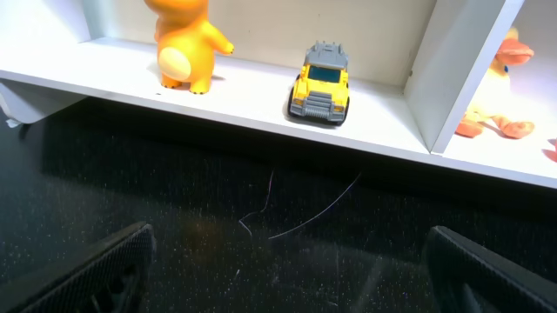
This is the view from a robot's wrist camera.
pixel of the shelf	(260,109)
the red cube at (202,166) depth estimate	Red cube not visible
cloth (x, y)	No cloth visible
Distance (the yellow toy truck at (324,82), pixel (295,274))	19 cm
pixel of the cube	Cube not found
